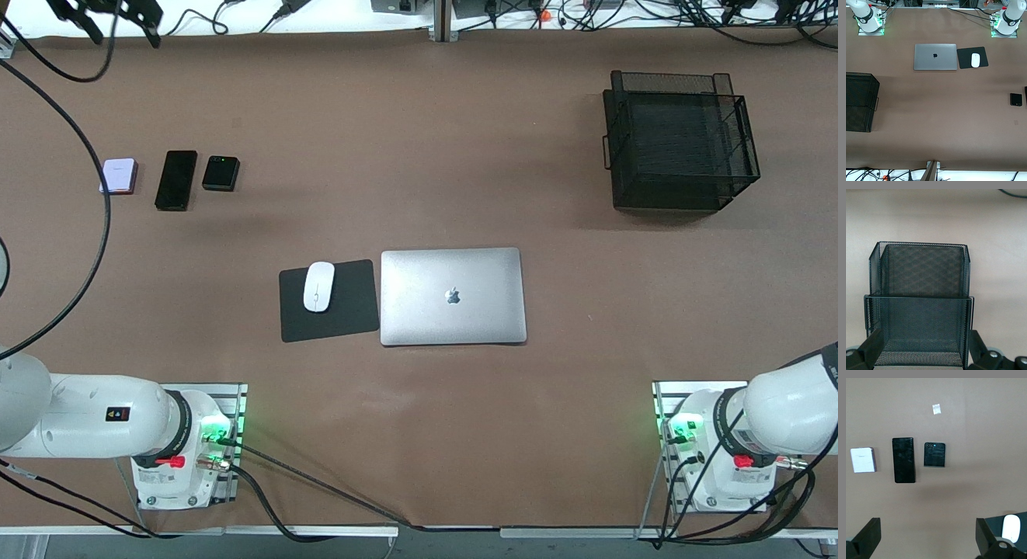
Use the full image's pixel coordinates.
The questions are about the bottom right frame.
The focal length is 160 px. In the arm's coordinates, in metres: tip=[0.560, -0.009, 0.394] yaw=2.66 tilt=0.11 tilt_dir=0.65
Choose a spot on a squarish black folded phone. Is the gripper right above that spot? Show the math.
Squarish black folded phone: pixel (934, 454)
Spot straight below the gripper: (940, 457)
Offset right in the image ≈ -0.021 m
Offset up in the image ≈ 0.013 m
Image right, in the arm's axes = (cos(yaw), sin(yaw)) = (cos(2.66), sin(2.66)) = (-0.886, 0.463)
Image up, in the arm's axes = (-sin(yaw), cos(yaw)) = (-0.463, -0.886)
Move = offset right × image right + offset up × image up = -0.021 × (-0.886, 0.463) + 0.013 × (-0.463, -0.886) = (0.013, -0.021) m
Target = tip + move = (0.560, -0.009) + (0.013, -0.021) = (0.573, -0.030) m
Distance to move = √(0.013² + (-0.021)²) = 0.025 m
Lined up (within 0.02 m)? 0.025 ≥ 0.02, so no
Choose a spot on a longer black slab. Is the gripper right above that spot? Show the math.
Longer black slab: pixel (904, 460)
Spot straight below the gripper: (940, 457)
Offset right in the image ≈ -0.126 m
Offset up in the image ≈ -0.007 m
Image right, in the arm's axes = (cos(yaw), sin(yaw)) = (cos(2.66), sin(2.66)) = (-0.886, 0.463)
Image up, in the arm's axes = (-sin(yaw), cos(yaw)) = (-0.463, -0.886)
Move = offset right × image right + offset up × image up = -0.126 × (-0.886, 0.463) + (-0.007) × (-0.463, -0.886) = (0.115, -0.052) m
Target = tip + move = (0.560, -0.009) + (0.115, -0.052) = (0.675, -0.061) m
Distance to move = √(0.115² + (-0.052)²) = 0.126 m
Lined up (within 0.02 m)? 0.126 ≥ 0.02, so no
